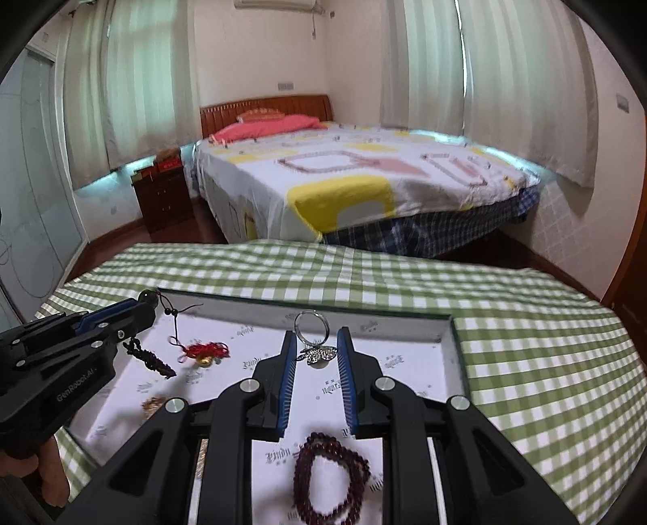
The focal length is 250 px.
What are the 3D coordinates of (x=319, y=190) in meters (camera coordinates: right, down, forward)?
(0.008, -0.148, 0.403)

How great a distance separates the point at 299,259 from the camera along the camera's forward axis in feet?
1.192

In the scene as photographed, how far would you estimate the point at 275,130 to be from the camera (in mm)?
1666

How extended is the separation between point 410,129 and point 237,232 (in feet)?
4.923

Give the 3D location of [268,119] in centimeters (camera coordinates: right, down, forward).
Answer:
(-38.0, -130.9, 171.9)

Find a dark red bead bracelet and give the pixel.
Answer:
(329, 477)

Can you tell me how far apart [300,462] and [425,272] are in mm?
293

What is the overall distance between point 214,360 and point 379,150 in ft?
2.664

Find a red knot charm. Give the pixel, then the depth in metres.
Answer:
[206,350], 0.212 metres

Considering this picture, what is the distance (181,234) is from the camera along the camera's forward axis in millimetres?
1654

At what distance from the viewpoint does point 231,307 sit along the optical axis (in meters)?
0.245

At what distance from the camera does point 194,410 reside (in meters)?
0.070

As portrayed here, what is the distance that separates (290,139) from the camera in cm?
120.9

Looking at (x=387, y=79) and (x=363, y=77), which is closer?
(x=387, y=79)

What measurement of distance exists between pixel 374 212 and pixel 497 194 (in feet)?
2.141

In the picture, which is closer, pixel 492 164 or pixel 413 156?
pixel 413 156

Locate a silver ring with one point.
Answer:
(310, 322)

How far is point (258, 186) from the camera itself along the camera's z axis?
0.469 m

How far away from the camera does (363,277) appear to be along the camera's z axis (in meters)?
0.306

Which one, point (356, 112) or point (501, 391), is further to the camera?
point (356, 112)
